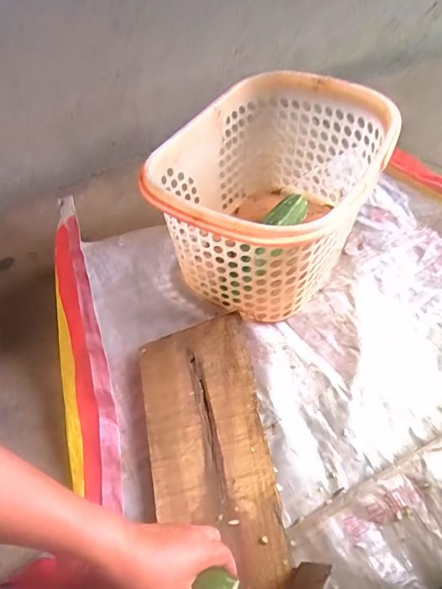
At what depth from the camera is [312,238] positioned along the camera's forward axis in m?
0.515

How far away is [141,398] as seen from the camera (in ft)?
2.043

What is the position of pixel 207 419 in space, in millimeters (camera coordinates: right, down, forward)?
(-18, 171, 575)

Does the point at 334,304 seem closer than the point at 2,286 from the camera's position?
Yes

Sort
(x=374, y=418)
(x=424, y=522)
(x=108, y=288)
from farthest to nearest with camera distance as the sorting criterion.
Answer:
1. (x=108, y=288)
2. (x=374, y=418)
3. (x=424, y=522)

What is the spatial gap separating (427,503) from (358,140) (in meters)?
0.581

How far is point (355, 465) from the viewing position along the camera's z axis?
54.7 cm

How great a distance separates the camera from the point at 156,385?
607 millimetres

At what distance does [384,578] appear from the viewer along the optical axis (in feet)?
1.522

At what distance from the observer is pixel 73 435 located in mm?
568

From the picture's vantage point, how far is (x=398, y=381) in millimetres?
601

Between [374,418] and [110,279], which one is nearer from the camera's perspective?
[374,418]

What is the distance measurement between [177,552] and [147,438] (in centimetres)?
19.0

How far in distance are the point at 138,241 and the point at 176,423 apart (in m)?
0.366

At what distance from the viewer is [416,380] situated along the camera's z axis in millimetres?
603

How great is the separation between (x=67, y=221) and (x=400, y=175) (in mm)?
664

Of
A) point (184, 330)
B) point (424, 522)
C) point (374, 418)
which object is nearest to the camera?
point (424, 522)

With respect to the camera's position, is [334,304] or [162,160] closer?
[162,160]

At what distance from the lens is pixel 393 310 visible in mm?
682

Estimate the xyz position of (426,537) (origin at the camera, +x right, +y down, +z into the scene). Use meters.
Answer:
(0.237, 0.281, 0.487)

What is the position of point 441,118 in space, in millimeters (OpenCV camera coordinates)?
(670, -535, 1280)

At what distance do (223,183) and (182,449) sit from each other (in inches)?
19.51

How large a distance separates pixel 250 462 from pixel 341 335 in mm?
243
